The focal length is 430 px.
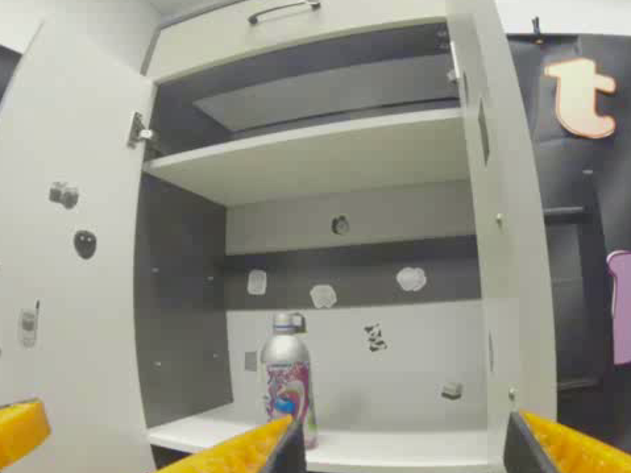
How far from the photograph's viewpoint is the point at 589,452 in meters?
0.091

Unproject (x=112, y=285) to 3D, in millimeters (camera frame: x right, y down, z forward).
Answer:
(-282, 71, 529)

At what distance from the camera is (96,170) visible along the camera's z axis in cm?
51.2

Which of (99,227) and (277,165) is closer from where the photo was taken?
(99,227)

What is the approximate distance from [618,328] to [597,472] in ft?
3.158

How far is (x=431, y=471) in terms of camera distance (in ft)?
1.353

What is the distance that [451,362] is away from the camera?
665mm

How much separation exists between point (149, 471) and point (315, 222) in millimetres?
575

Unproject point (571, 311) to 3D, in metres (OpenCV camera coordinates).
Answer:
(0.588, 0.197, 0.831)

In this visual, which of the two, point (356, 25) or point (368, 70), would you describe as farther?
point (368, 70)

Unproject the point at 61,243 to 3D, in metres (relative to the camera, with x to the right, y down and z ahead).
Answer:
(-0.315, 0.005, 0.449)

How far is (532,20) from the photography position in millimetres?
1075

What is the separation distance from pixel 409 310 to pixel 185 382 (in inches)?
16.37

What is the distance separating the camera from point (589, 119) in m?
0.916

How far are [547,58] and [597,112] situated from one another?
0.257m

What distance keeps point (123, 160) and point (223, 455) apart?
1.805ft

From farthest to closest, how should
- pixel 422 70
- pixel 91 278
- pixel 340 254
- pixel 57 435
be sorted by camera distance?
pixel 340 254, pixel 422 70, pixel 91 278, pixel 57 435

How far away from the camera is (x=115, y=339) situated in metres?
0.518

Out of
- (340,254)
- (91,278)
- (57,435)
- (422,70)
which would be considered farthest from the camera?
(340,254)

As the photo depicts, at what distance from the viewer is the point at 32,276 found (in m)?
0.402

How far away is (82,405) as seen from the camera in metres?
0.434

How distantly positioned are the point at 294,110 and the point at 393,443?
68.8 centimetres
